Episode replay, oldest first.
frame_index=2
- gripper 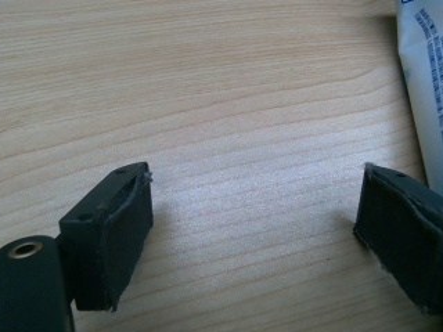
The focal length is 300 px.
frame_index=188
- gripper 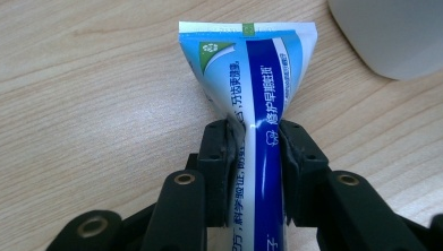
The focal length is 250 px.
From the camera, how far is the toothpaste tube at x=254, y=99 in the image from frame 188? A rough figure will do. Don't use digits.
eight centimetres
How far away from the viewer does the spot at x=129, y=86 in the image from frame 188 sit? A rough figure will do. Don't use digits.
thirteen centimetres
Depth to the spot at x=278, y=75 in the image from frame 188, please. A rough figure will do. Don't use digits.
eight centimetres
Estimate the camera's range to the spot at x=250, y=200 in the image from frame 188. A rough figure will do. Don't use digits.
seven centimetres
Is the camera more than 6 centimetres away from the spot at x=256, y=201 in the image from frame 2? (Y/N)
Y
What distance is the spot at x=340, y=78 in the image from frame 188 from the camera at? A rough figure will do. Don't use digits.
thirteen centimetres
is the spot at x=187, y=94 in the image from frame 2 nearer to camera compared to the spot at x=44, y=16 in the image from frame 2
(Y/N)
Y
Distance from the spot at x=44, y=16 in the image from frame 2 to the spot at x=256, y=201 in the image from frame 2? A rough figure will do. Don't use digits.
fifteen centimetres
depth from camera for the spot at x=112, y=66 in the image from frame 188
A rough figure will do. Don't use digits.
thirteen centimetres
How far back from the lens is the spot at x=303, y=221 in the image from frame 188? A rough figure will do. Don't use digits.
eight centimetres
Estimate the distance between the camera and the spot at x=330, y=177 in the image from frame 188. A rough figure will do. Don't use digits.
seven centimetres
